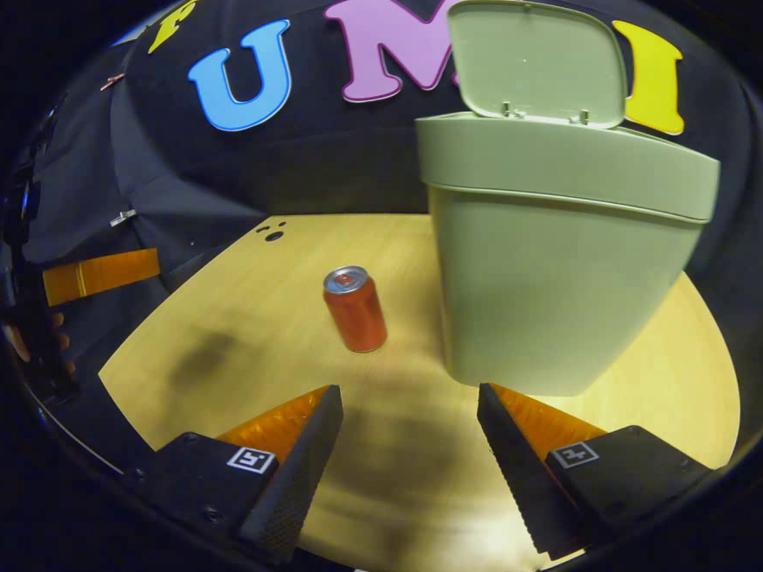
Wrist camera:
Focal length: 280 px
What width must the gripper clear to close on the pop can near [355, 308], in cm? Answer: My estimate is 5.8 centimeters.
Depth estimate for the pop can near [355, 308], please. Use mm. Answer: Approximately 300 millimeters.
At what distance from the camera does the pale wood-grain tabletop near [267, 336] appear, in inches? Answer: 15.4 inches from the camera.
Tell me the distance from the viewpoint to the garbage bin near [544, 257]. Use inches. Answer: Close to 5.9 inches.
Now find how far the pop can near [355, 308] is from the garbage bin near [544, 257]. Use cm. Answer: 21.0 centimeters or so.
